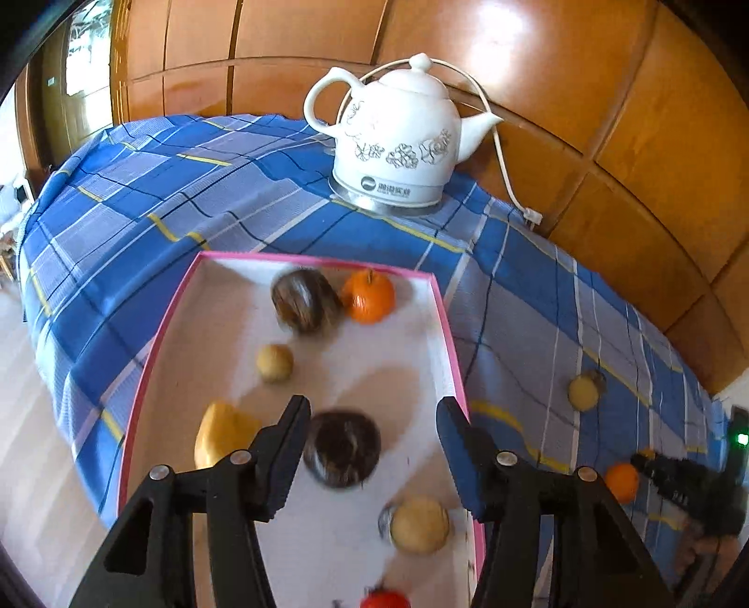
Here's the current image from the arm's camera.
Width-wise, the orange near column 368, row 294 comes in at four centimetres.
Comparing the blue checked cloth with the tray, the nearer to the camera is the tray.
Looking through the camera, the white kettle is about twenty-five centimetres away.
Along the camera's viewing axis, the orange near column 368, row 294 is nineteen centimetres out.
